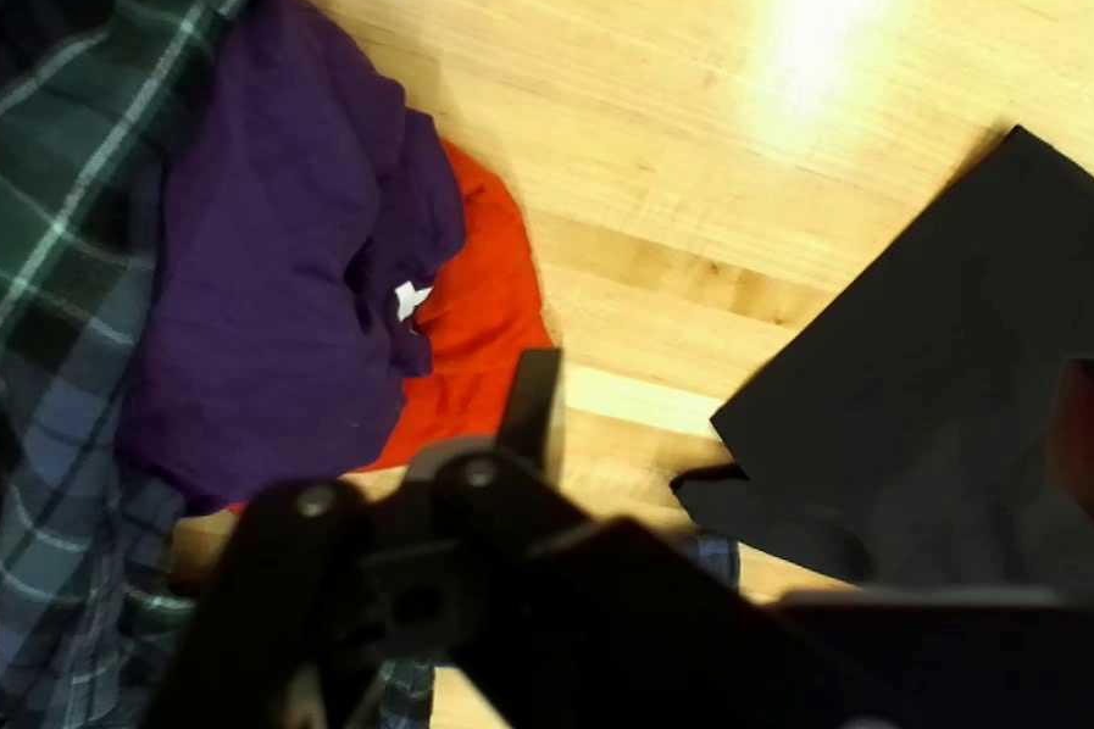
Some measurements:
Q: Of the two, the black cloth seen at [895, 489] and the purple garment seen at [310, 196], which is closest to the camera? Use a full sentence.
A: Out of the black cloth seen at [895, 489] and the purple garment seen at [310, 196], closest to the camera is the purple garment.
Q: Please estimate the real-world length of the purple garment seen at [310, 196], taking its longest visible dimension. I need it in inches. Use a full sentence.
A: The maximum extent of the purple garment seen at [310, 196] is roughly 7.8 inches.
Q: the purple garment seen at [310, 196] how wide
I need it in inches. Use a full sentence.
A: For the purple garment seen at [310, 196], the width is 3.7 inches.
